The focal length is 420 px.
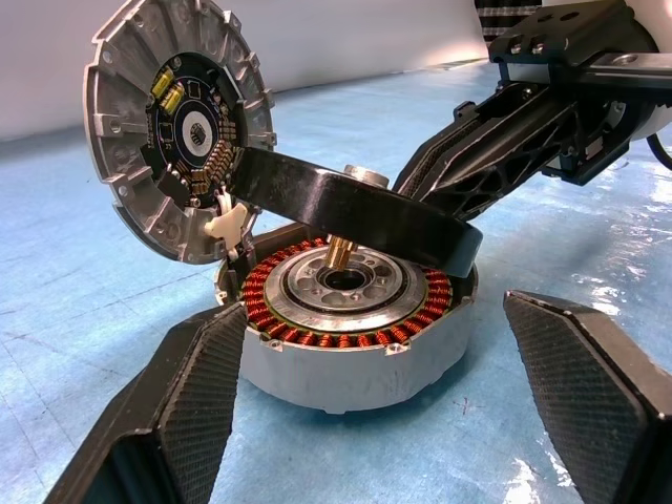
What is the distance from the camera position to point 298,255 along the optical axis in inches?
6.41

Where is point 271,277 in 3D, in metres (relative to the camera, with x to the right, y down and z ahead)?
(-0.024, 0.007, 0.149)

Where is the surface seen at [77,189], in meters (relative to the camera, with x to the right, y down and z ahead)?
(-0.204, -0.054, 0.320)

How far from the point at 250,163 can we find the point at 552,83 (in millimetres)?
105

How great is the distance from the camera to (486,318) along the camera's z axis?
162 mm

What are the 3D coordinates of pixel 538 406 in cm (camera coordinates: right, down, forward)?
(4.5, 3.3, 9.2)

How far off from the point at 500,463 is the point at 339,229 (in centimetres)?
7.8

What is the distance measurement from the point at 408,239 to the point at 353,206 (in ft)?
0.054

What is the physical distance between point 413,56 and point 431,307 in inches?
33.00

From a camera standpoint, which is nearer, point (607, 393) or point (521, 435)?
point (607, 393)

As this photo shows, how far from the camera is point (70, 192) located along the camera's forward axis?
315 mm

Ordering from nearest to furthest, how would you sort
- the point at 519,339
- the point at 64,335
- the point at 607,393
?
the point at 607,393, the point at 519,339, the point at 64,335

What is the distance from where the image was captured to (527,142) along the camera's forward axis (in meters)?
0.130

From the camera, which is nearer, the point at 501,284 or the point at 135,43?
the point at 135,43

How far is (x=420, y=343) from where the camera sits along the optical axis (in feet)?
0.386

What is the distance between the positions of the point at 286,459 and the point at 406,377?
1.61 inches

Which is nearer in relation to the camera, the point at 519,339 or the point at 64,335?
the point at 519,339

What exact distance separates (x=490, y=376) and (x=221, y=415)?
93 mm

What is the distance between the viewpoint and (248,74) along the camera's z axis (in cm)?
15.7

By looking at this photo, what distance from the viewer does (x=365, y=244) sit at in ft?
0.341

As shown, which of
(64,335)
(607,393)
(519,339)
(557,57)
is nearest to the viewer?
(607,393)

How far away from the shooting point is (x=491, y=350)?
14.8 centimetres

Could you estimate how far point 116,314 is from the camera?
0.184m
